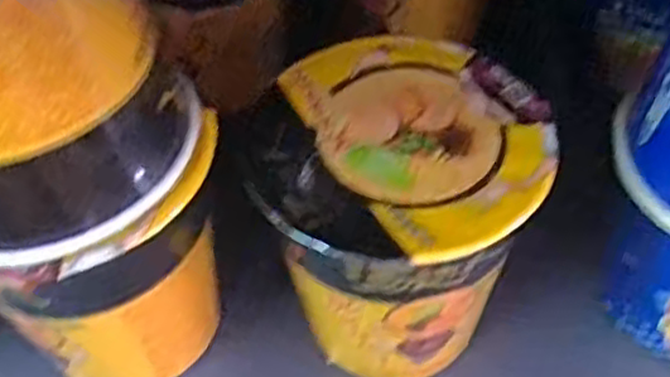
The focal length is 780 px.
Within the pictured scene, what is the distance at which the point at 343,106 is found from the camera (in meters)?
0.287

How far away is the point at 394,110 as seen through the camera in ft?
0.929

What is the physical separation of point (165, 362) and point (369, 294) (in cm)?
10.7

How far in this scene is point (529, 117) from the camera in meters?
0.276

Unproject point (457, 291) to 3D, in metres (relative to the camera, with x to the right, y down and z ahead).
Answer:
(0.043, 0.037, 0.275)

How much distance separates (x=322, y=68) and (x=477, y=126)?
0.064 m

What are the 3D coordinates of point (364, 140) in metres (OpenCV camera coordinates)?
(0.010, -0.017, 0.275)

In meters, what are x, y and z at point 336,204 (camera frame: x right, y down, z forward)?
(0.000, 0.005, 0.258)

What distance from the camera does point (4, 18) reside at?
0.645 feet

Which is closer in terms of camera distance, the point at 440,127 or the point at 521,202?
the point at 521,202

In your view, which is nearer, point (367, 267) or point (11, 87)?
point (11, 87)

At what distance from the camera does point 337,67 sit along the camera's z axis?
29.8 cm

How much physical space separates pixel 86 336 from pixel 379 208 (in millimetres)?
124

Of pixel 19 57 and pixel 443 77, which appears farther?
pixel 443 77

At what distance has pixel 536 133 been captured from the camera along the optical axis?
270mm

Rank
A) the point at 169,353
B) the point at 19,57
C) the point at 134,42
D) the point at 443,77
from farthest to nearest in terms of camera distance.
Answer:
the point at 169,353
the point at 443,77
the point at 134,42
the point at 19,57

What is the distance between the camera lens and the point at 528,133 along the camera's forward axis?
27.1 centimetres

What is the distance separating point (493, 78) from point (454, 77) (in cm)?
1.5

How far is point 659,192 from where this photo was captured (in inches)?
10.90

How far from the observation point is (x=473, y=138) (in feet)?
0.894

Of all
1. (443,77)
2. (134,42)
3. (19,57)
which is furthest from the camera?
(443,77)

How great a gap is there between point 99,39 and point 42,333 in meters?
0.123

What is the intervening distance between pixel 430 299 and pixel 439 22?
20.5 centimetres
